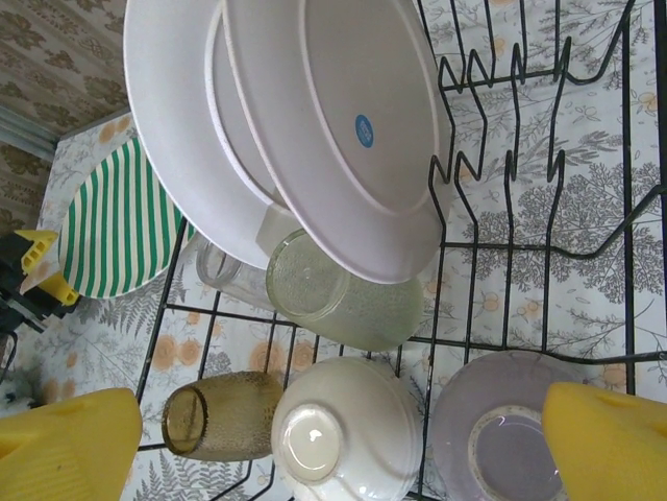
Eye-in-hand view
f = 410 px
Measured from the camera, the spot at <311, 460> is 0.26 m away.
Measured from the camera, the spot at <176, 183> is 0.23 m away.
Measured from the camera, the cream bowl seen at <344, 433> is 0.26 m away.
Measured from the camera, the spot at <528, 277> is 0.31 m away.
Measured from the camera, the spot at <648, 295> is 0.28 m away.
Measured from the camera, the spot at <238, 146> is 0.25 m away.
